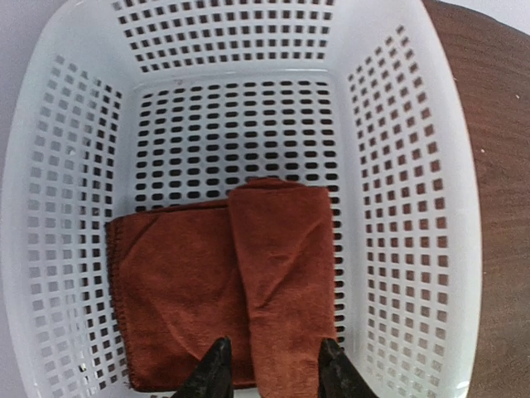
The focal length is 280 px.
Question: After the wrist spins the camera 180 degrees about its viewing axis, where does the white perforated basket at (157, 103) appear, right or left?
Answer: right

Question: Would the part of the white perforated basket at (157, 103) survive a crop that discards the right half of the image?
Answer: yes

